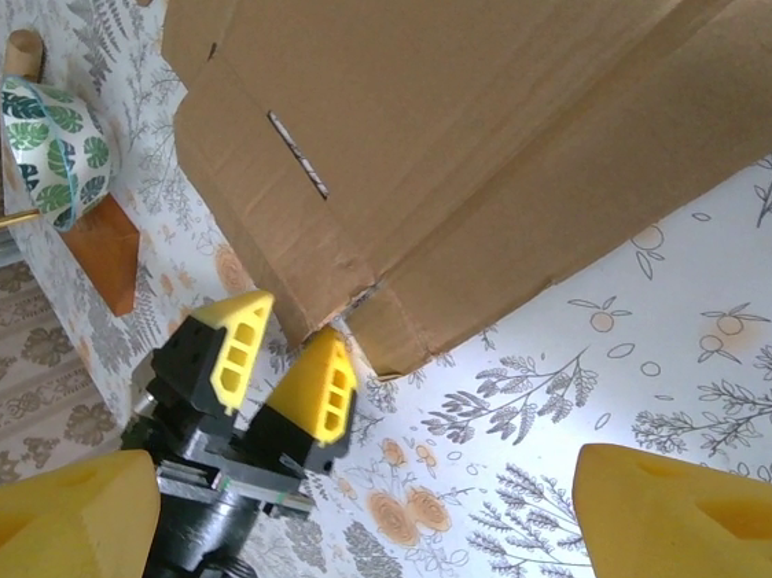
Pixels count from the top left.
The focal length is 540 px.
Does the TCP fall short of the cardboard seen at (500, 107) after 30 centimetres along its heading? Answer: no
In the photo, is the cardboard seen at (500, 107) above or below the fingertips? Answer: above
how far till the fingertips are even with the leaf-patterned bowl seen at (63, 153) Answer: 31 centimetres
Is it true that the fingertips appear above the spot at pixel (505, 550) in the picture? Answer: yes
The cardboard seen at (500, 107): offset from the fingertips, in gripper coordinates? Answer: 5 centimetres right, then 4 centimetres up, then 13 centimetres forward
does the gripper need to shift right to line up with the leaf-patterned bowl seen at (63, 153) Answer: no
